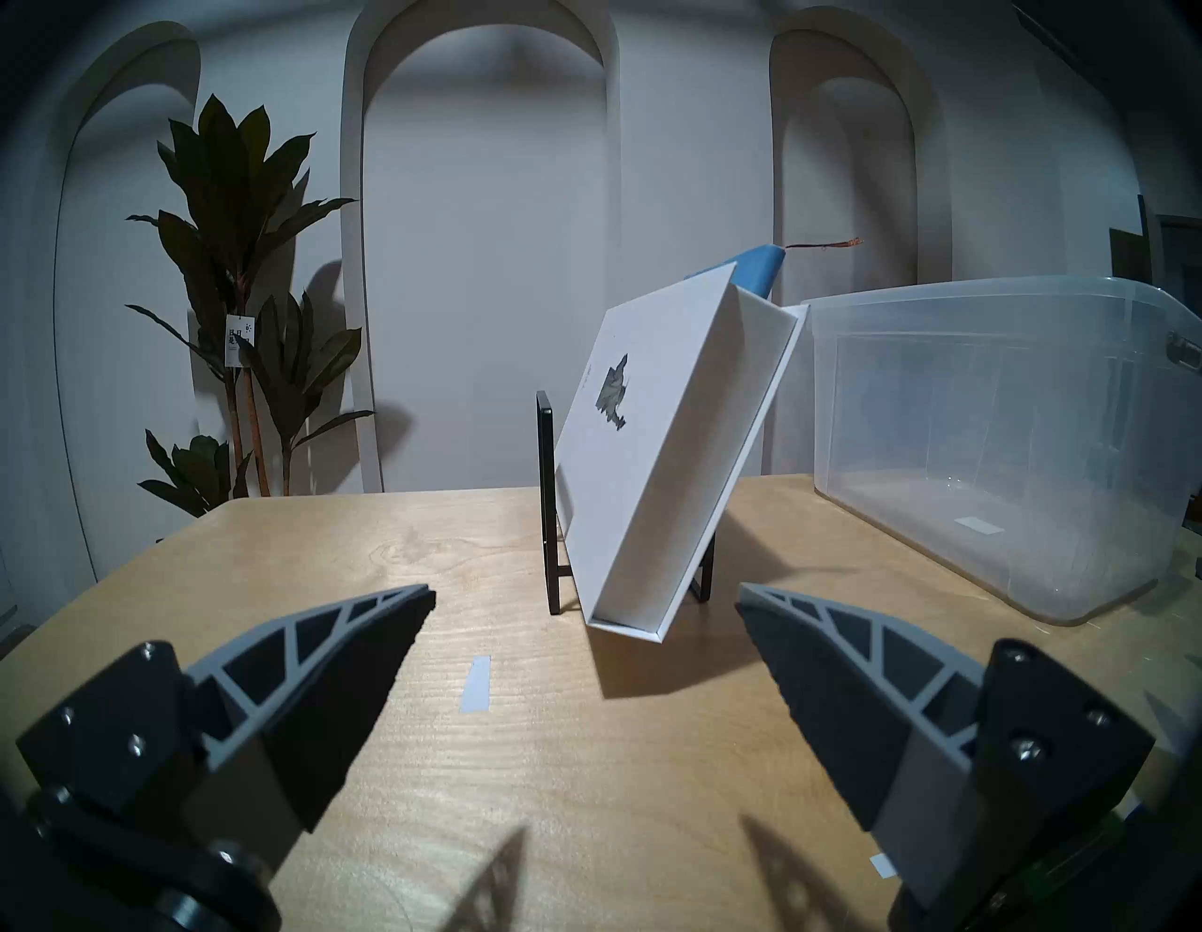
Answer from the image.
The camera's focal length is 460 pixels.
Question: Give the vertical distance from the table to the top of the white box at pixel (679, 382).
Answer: Approximately 192 mm

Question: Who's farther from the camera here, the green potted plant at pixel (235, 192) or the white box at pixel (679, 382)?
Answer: The green potted plant

